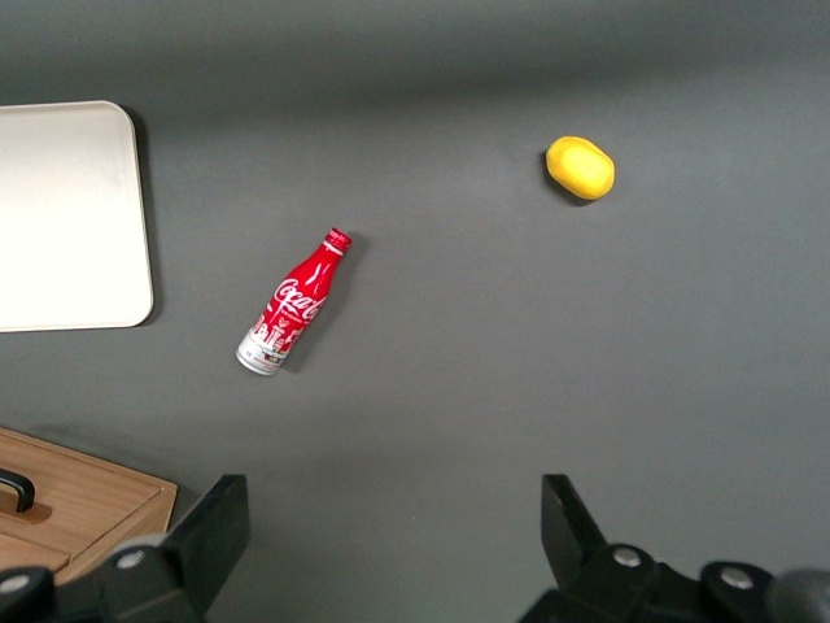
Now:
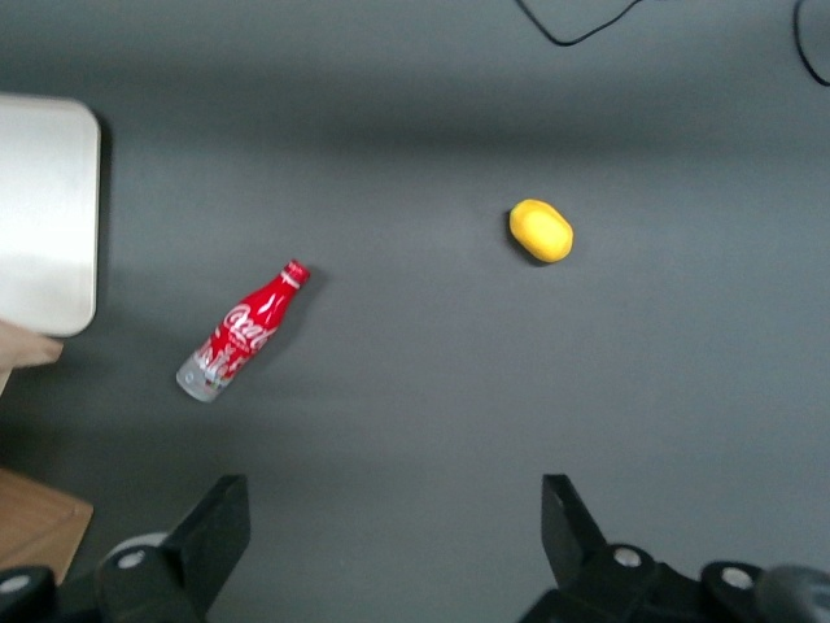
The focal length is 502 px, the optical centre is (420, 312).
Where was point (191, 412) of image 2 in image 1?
[254, 387]
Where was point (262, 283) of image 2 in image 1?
[306, 255]
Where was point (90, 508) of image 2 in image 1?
[174, 486]
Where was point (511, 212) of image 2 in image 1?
[547, 152]
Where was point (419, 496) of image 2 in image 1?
[483, 448]
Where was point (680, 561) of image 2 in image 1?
[756, 490]
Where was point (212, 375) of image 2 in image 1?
[269, 350]
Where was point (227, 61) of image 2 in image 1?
[244, 37]
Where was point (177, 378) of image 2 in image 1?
[237, 356]
